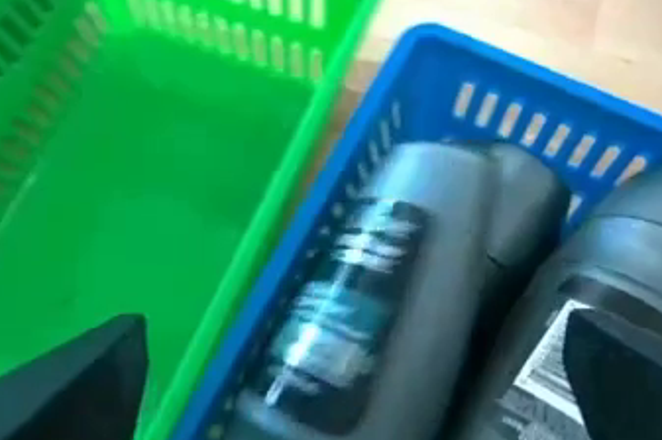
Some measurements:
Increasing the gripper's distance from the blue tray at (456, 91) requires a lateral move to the left.
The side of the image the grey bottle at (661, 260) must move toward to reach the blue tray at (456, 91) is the left.
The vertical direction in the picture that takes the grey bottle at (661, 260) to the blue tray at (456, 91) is up.
